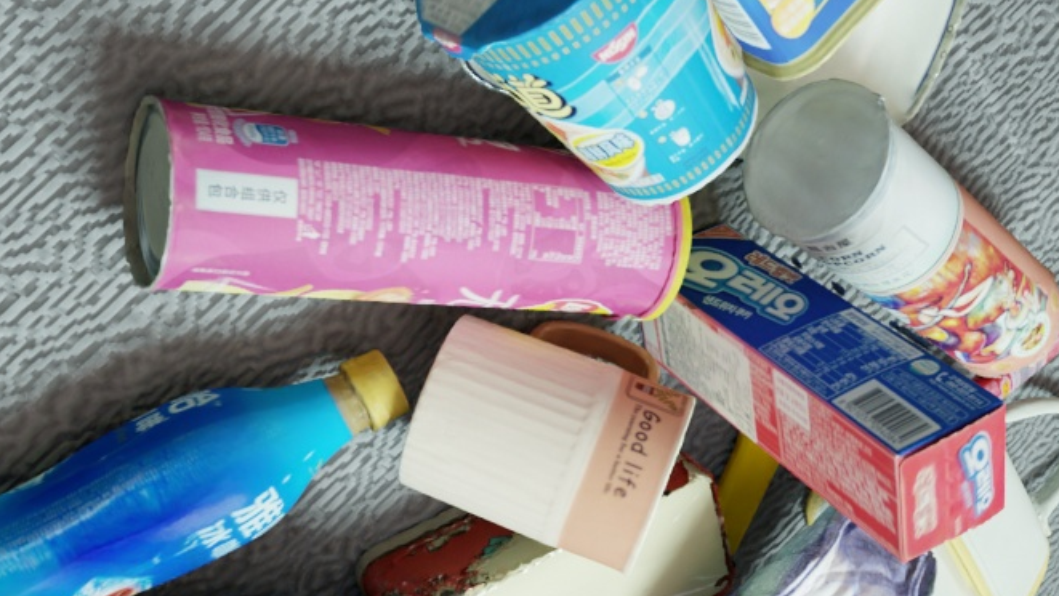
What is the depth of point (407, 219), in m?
0.546
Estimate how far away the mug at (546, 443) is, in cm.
64.1
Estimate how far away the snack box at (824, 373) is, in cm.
63.2
